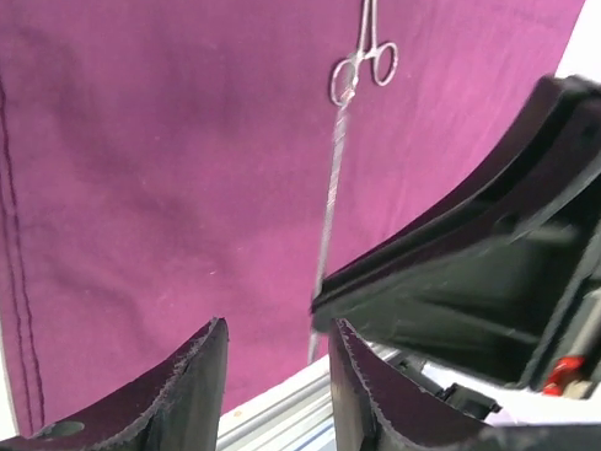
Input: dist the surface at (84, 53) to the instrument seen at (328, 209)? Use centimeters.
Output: 20.1 centimeters.
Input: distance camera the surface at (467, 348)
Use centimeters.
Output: 17.7 centimeters.
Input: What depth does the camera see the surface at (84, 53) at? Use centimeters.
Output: 17.7 centimeters.
